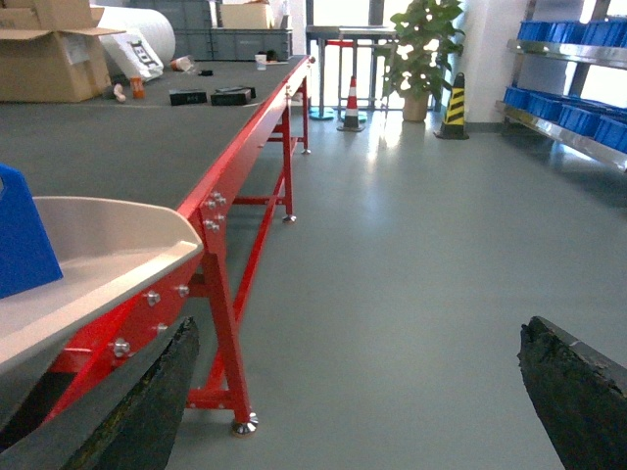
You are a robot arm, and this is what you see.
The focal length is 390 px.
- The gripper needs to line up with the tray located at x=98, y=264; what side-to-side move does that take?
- The left-right offset of the tray located at x=98, y=264 with respect to the end effector is 18.1 centimeters left.
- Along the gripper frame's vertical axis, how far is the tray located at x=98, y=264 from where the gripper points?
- The up/down move of the end effector in its own frame that lines it up with the tray located at x=98, y=264 is 9.5 centimeters down.
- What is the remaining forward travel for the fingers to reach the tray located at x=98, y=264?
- In the gripper's forward direction, the gap from the tips to the tray located at x=98, y=264 measures 16.9 centimeters.
